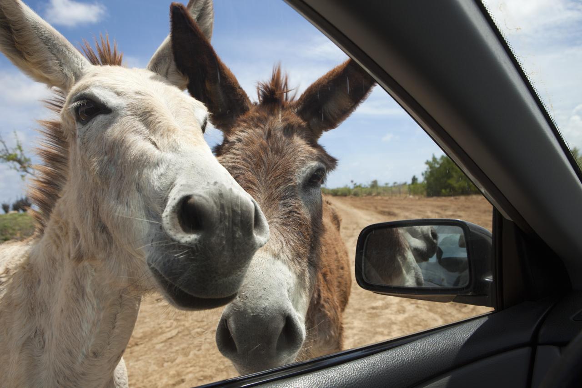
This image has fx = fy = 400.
- From the mirror glass located at (417,256), how far is the side mirror housing located at (426,260)?
A. 2.6 cm B. 1.6 cm
- B
- length the mirror glass located at (417,256) please
A. 11.2 cm B. 7.8 cm C. 5.4 cm D. 16.2 cm
- D
- How far is the side mirror housing from where the picture was taken?
A. 420.6 cm B. 63.8 cm C. 224.3 cm D. 119.6 cm
- B
